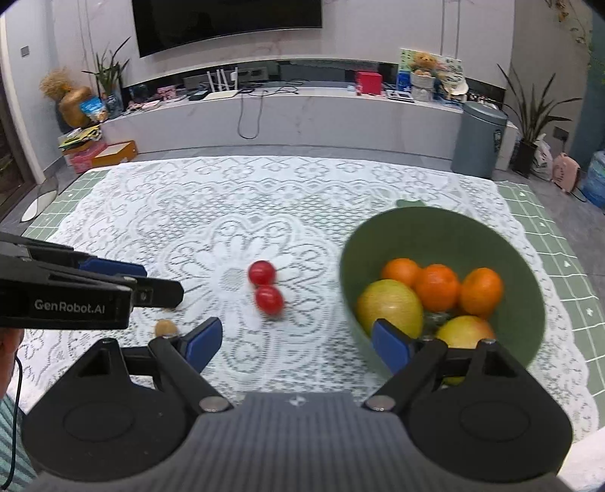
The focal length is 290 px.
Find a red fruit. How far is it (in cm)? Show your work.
Pixel: (269, 301)
Edge pixels: (269, 285), (269, 315)
Span in the image = 315 − 285 = 30 px
Real span ≈ 2.9 cm
Distance = focal length × real span ÷ span in the image = 290 × 2.9 ÷ 30 = 28.0 cm
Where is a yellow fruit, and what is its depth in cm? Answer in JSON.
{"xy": [389, 299], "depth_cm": 22.3}
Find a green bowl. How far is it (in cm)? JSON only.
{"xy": [425, 234], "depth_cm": 28.5}
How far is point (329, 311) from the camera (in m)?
0.288
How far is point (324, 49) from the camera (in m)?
1.340
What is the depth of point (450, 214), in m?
0.269
